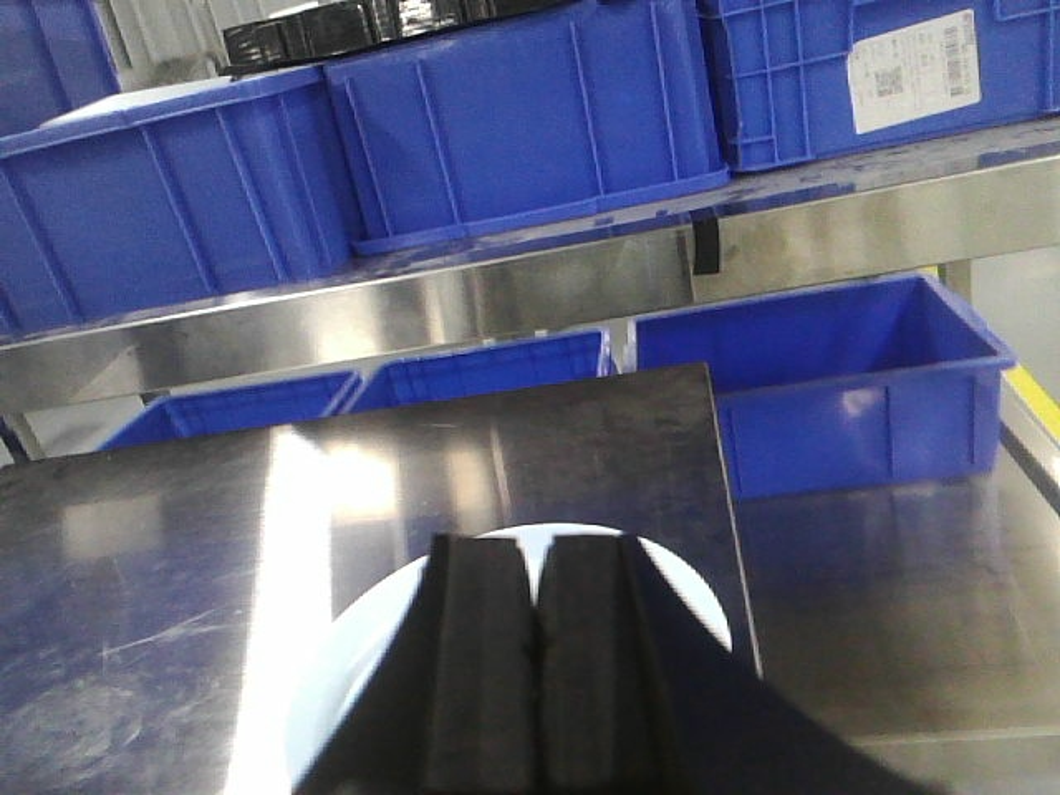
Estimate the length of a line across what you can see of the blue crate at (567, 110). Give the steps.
Actual span ≈ 34.1 cm
Edge pixels: (347, 153), (706, 84)
Span in pixels = √((706 - 347)² + (153 - 84)²) = 366 px
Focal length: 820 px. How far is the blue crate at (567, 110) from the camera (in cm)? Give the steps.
Depth = focal length × actual span / span in pixels = 820 × 34.1 / 366 = 76.4 cm
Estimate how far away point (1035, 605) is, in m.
0.89
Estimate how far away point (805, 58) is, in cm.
72.5
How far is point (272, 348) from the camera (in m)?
0.65
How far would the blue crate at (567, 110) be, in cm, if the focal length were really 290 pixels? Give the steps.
Depth = focal length × actual span / span in pixels = 290 × 34.1 / 366 = 27.0 cm
